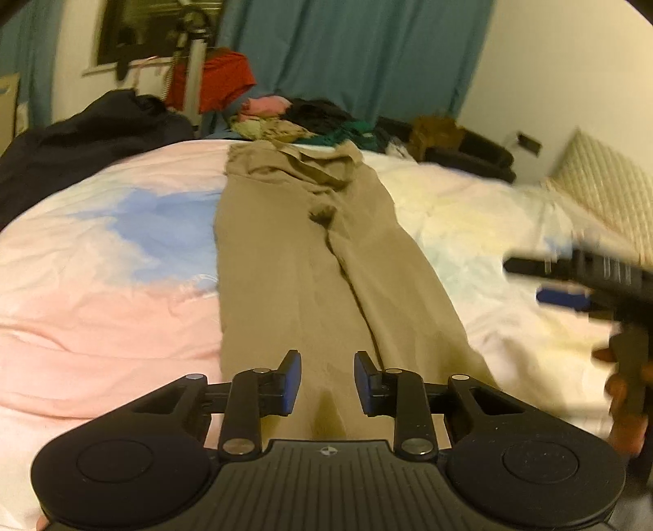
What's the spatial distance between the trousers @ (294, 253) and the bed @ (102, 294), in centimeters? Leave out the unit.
22

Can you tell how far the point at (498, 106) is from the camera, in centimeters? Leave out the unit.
147

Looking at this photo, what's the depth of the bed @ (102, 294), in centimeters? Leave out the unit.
24

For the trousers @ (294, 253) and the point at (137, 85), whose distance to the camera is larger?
point at (137, 85)

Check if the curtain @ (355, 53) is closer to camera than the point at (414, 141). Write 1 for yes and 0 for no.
1

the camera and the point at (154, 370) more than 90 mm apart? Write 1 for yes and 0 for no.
1

